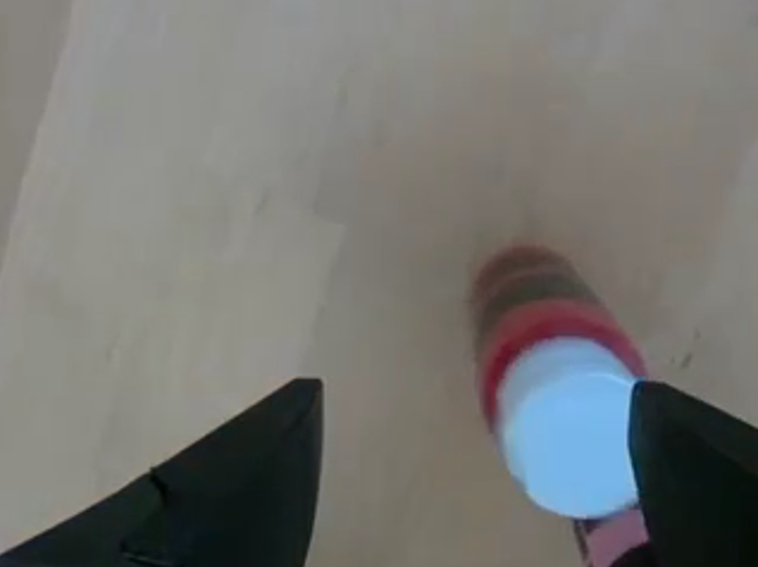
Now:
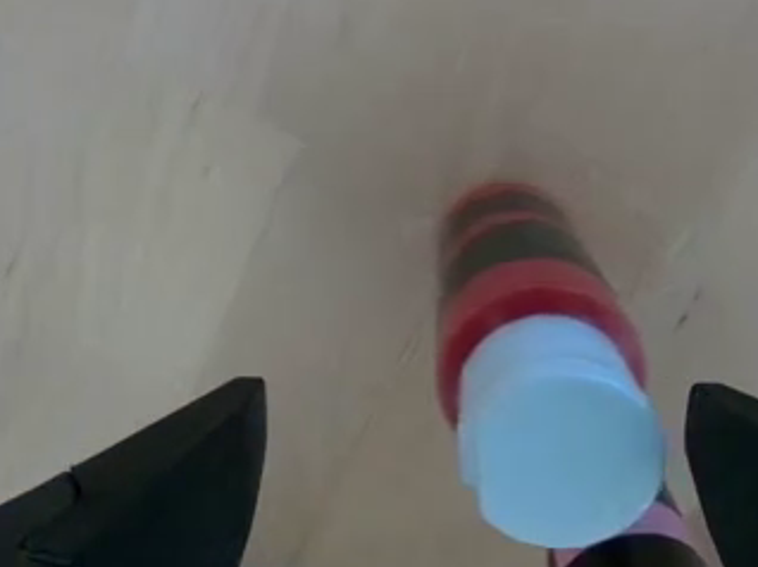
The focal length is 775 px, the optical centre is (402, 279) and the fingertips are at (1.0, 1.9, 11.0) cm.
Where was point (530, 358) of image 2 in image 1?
[553, 368]
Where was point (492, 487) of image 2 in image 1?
[534, 476]
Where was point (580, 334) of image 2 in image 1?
[591, 349]
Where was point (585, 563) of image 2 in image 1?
out of view
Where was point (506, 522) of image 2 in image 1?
[546, 499]
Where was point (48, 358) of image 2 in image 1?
[140, 426]
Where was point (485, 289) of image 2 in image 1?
[511, 324]
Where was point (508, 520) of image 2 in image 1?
[548, 498]
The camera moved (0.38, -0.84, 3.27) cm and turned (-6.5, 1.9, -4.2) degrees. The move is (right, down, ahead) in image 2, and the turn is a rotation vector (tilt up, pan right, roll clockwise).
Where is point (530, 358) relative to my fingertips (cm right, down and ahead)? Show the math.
Same point in image 1: (553, 368)
Lens distortion: small
Corrected for the turn = (553, 368) rotated by (6.5, -1.9, 4.2) degrees = (522, 289)
Parallax in y = 289 − 358 = -69 px
Pixels from centre = 289 − 279 = 10 px
Depth = (focal length × move down − pixels from centre × move ahead) ÷ parallax = (775 × (-0.84) − 10 × 3.27) ÷ (-69) = (-651 − 32.7) ÷ (-69) = -683.7 ÷ (-69) = 9.9 cm
Right of the camera = (x − centre x) × depth ÷ focal length = (530 − 402) × 9.9 ÷ 775 = 1.6 cm
Down from the camera = (y − centre y) × depth ÷ focal length = (358 − 279) × 9.9 ÷ 775 = 1.0 cm
Offset = (right, down, depth) − fingertips = (1.6, 1.0, 9.9) − (1.0, 1.9, 11.0) = (0.6, -0.9, -1.1) cm
Would the fingertips close on that exact spot? maybe
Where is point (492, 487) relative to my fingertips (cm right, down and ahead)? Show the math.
Same point in image 1: (534, 476)
Lens distortion: small
Corrected for the turn = (534, 476) rotated by (6.5, -1.9, 4.2) degrees = (494, 392)
Parallax in y = 392 − 487 = -95 px
Pixels from centre = 392 − 279 = 113 px
Depth = (focal length × move down − pixels from centre × move ahead) ÷ parallax = (775 × (-0.84) − 113 × 3.27) ÷ (-95) = (-651 − 369.51) ÷ (-95) = -1020.51 ÷ (-95) = 10.7 cm
Right of the camera = (x − centre x) × depth ÷ focal length = (492 − 402) × 10.7 ÷ 775 = 1.2 cm
Down from the camera = (y − centre y) × depth ÷ focal length = (487 − 279) × 10.7 ÷ 775 = 2.9 cm
Offset = (right, down, depth) − fingertips = (1.2, 2.9, 10.7) − (1.0, 1.9, 11.0) = (0.2, 1.0, -0.3) cm
Would the fingertips close on that exact spot? yes
